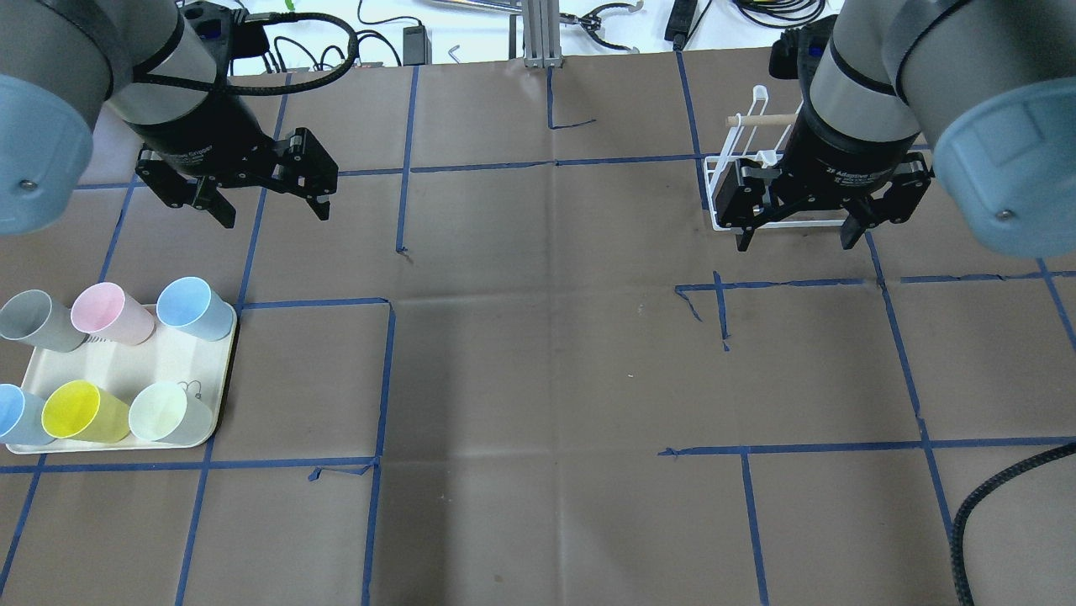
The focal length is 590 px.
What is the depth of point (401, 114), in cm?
104.3
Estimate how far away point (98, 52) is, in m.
0.300
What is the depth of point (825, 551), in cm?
72.1
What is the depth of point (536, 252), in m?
0.912
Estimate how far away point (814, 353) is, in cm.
82.7
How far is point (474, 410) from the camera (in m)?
0.820
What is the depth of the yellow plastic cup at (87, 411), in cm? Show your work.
True size ~ 11.0 cm
Opposite edges: (44, 405), (130, 417)
Size in pixels = sqrt((130 - 44)**2 + (417 - 405)**2) = 87 px
Distance = focal length * true size / size in pixels = 590 * 11.0 / 87 = 74.6 cm
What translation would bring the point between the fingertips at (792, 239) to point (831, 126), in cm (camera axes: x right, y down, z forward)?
-4.6, -5.4, -16.5
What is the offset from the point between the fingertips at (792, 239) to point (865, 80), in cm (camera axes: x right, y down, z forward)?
-4.6, -6.8, -20.4
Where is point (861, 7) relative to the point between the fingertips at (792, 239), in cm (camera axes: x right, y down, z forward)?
-6.1, -9.7, -22.7
